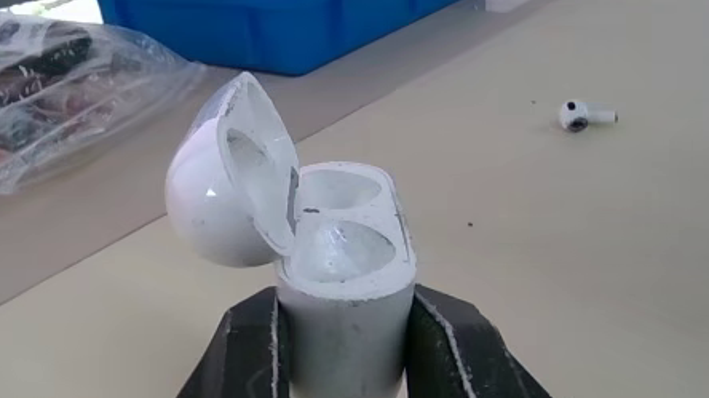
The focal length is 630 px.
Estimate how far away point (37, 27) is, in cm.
38.2
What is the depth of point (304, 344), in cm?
8.7
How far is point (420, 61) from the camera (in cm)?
45.2
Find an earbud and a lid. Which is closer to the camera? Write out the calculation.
Earbud: at (575, 115), depth ≈ 32.3 cm
Lid: at (256, 147), depth ≈ 9.5 cm
Compare the depths: 9.5 < 32.3
Answer: lid
